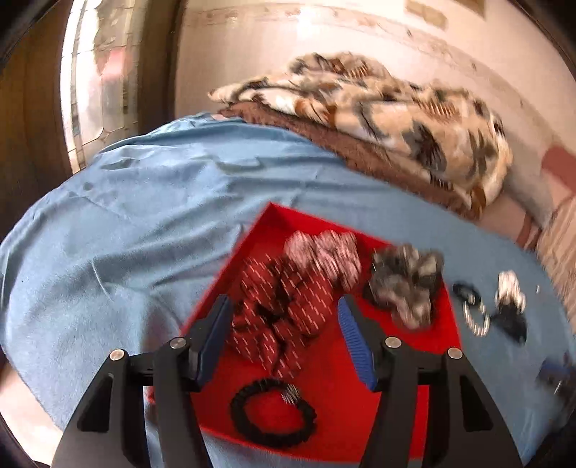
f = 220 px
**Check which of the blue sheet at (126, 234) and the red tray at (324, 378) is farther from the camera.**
The blue sheet.

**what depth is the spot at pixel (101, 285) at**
~15.7 centimetres.

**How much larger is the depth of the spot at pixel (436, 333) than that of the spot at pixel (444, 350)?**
~2.6 centimetres.

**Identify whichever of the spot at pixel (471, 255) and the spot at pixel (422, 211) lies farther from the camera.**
The spot at pixel (422, 211).

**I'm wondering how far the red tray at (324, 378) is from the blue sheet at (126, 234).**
~26.2 centimetres.

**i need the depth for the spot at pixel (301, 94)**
~52.3 centimetres.

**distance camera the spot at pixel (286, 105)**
~51.5 centimetres.

